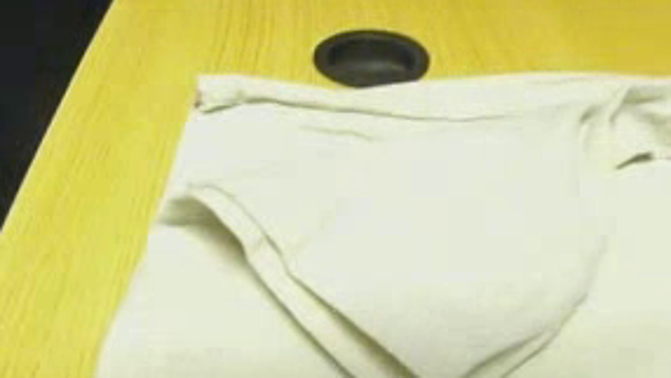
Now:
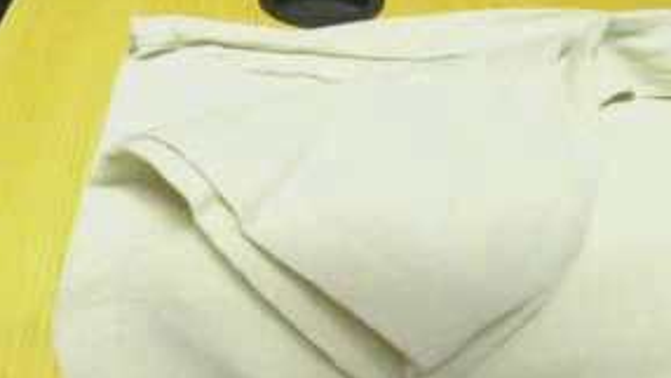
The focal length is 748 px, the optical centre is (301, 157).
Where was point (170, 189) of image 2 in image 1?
[226, 230]
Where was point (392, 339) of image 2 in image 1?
[409, 364]
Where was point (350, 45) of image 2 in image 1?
[395, 105]
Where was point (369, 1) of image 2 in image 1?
[415, 61]
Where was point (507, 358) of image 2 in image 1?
out of view
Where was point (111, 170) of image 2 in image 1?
[175, 212]
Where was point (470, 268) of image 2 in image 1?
[490, 309]
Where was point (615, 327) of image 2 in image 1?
[619, 365]
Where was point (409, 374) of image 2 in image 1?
out of view
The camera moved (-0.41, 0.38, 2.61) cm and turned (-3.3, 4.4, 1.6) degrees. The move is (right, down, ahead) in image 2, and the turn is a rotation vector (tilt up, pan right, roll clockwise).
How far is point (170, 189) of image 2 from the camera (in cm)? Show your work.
In image 1: (226, 230)
Lens distortion: too large to triangulate
Estimated depth ~ 22.3 cm
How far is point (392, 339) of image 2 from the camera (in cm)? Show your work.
In image 1: (409, 364)
Lens distortion: too large to triangulate
Estimated depth ~ 17.6 cm
